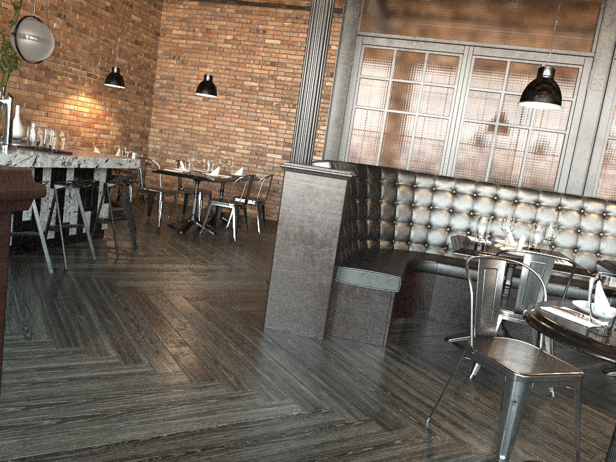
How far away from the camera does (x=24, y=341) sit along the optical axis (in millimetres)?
2915

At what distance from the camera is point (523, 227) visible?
4.70 m

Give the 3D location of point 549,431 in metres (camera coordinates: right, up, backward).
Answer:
(1.25, -1.03, -2.76)

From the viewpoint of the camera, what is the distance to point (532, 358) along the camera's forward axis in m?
2.44

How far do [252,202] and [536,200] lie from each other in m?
4.07

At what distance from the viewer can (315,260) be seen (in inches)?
140

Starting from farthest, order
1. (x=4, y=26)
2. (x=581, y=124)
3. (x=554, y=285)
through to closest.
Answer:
1. (x=4, y=26)
2. (x=581, y=124)
3. (x=554, y=285)

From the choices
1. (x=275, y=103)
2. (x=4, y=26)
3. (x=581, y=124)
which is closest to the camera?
(x=581, y=124)

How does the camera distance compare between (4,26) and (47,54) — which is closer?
(47,54)

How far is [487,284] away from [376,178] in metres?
2.17

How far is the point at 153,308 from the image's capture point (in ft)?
12.4

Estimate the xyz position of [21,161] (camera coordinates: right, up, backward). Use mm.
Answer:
(-2274, 551, -4232)

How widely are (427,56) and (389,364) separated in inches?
127

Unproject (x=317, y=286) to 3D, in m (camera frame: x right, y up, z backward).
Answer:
(0.07, -0.37, -3.58)

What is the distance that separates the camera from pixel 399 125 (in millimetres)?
5362

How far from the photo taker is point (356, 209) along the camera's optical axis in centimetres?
444

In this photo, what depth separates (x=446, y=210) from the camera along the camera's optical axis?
4855mm

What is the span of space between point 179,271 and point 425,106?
2.87m

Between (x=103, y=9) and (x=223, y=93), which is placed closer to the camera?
(x=103, y=9)

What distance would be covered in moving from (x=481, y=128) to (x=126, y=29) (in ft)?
19.8

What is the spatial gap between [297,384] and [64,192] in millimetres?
3389

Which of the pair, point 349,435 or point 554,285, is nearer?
point 349,435

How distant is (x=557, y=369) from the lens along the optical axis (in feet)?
7.67
